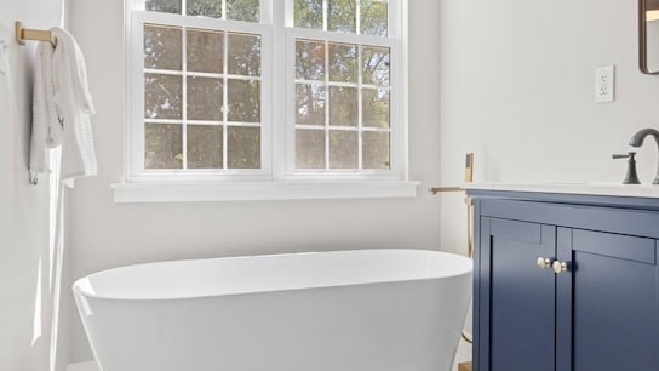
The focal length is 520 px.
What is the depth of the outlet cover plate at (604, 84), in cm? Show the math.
Edge pixels: (604, 66), (604, 102)
Real span ≈ 13.9 cm
Span in the image = 102 - 66 = 36 px
Distance = focal length * real span / span in the image = 520 * 13.9 / 36 = 200.8 cm
